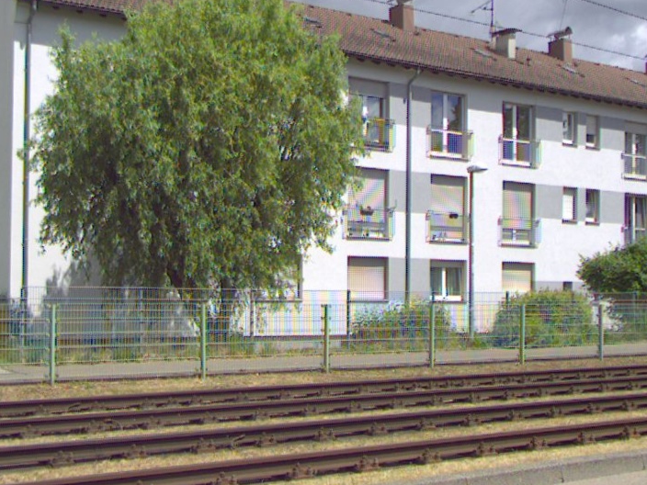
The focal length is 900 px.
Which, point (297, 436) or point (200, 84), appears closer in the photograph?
point (297, 436)

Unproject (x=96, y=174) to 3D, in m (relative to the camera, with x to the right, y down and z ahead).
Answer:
(-4.98, -1.46, 19.39)

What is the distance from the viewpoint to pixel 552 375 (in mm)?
14901

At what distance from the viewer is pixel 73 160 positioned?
18160mm

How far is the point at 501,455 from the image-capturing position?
7791 millimetres

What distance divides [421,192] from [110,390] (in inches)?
819

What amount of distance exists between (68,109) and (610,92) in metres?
24.5

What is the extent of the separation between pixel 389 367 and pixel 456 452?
758cm

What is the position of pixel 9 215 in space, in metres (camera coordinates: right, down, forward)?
(-8.05, -0.68, 22.38)

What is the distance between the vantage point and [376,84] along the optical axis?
1195 inches

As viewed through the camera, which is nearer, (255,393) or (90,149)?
(255,393)

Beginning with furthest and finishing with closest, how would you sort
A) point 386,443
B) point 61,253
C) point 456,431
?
1. point 61,253
2. point 456,431
3. point 386,443

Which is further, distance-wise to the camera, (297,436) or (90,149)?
(90,149)

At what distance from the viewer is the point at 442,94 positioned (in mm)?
32394

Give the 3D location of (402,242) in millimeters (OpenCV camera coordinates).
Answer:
(2474, 35, 30595)

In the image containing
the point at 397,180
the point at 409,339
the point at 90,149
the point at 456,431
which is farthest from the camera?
the point at 397,180

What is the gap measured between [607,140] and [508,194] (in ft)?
19.3

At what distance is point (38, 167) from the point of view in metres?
18.8

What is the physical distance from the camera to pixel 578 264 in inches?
1294

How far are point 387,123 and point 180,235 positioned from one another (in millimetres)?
12180

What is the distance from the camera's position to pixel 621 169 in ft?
124

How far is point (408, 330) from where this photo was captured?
2045cm

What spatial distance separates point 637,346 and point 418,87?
1267cm
